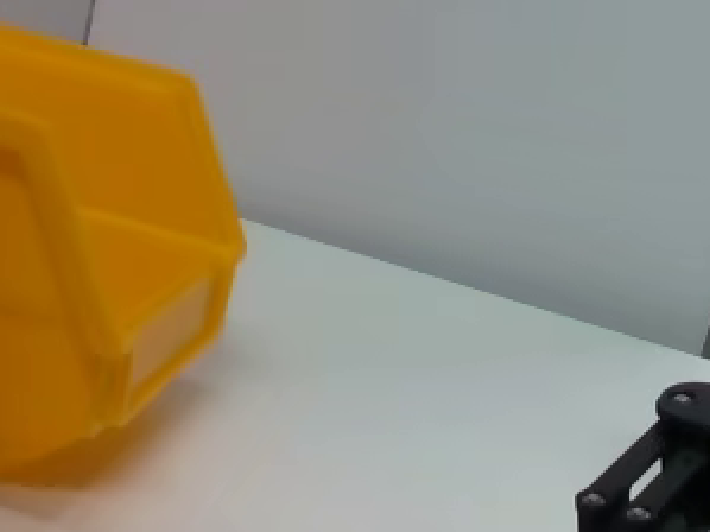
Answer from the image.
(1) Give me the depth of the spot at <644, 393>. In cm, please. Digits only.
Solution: 70.4
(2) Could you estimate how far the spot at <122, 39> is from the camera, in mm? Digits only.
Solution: 867
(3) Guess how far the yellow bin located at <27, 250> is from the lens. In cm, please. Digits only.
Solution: 43.6
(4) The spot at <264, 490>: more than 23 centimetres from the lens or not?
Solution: yep
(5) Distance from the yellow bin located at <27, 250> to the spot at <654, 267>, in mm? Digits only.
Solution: 479
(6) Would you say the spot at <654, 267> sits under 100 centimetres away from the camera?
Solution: yep
